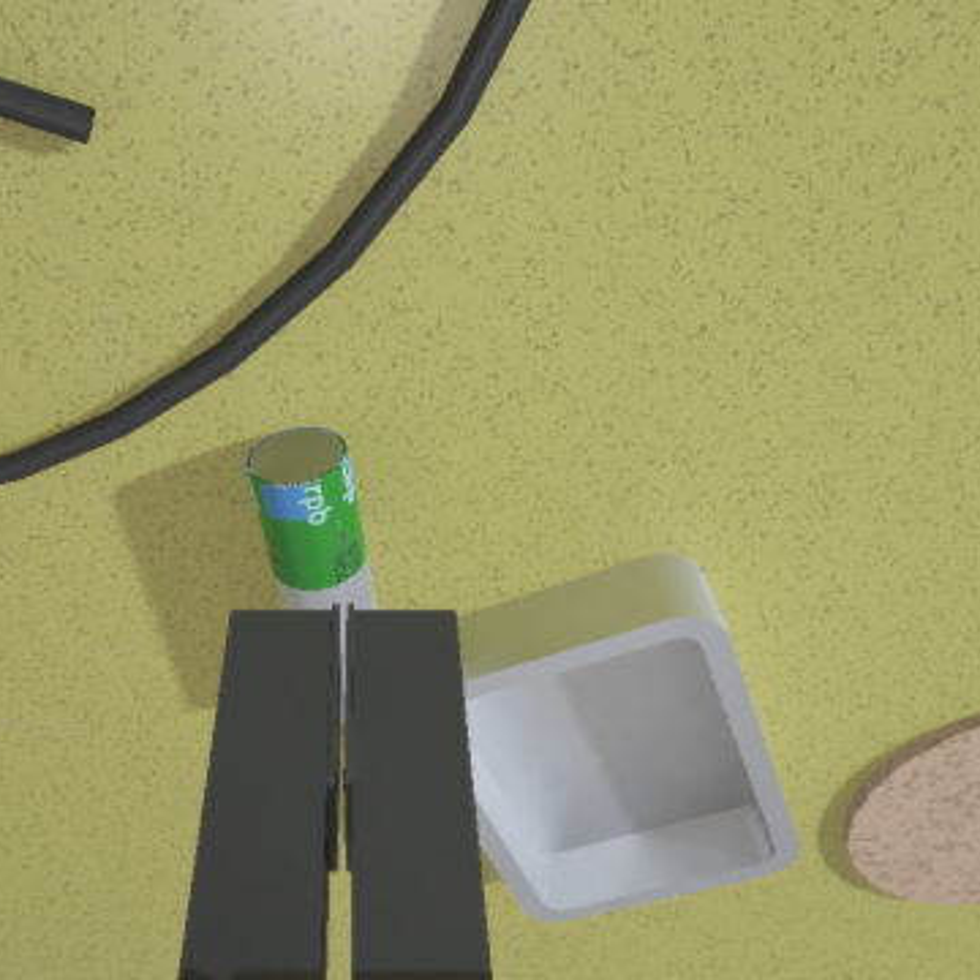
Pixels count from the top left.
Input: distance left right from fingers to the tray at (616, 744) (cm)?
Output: right: 7.1 cm
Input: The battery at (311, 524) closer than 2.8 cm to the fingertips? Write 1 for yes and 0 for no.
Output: 0
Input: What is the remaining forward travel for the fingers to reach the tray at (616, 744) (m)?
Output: 0.067 m
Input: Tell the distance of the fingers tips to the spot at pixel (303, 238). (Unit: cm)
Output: 8.2 cm
